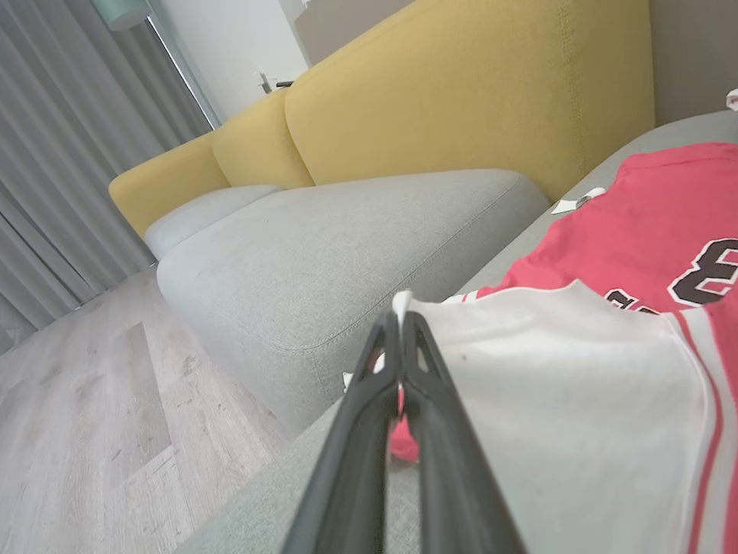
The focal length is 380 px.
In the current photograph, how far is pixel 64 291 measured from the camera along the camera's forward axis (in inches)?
111.82

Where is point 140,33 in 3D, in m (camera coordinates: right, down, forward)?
(-1.666, -1.778, 2.851)

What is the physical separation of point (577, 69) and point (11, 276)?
3.507m

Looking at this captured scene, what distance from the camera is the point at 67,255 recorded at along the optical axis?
2.824m

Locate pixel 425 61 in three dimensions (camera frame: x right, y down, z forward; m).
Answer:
(0.115, -0.437, 0.765)

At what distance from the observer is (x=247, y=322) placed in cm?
57.0

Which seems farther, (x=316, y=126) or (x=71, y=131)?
(x=71, y=131)

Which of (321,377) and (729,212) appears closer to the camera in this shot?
(729,212)

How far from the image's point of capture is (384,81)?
2.927ft

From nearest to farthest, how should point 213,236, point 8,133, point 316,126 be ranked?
1. point 213,236
2. point 316,126
3. point 8,133

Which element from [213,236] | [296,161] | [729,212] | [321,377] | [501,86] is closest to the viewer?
[729,212]

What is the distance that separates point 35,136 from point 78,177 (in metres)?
0.338

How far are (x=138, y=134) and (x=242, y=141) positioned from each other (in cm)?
161.1

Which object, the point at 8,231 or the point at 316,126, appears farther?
the point at 8,231

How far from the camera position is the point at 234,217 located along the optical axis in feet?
3.892

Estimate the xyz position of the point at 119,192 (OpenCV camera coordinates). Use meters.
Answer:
(-1.466, -0.495, 2.311)

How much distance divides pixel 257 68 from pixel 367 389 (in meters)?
2.298

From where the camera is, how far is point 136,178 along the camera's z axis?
230.7 centimetres

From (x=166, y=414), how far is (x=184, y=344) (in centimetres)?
42.3

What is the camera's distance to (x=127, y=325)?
199.0 cm

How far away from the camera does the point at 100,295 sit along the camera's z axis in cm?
291.8

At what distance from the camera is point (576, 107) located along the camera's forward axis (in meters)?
0.597

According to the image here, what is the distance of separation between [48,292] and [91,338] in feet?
3.699
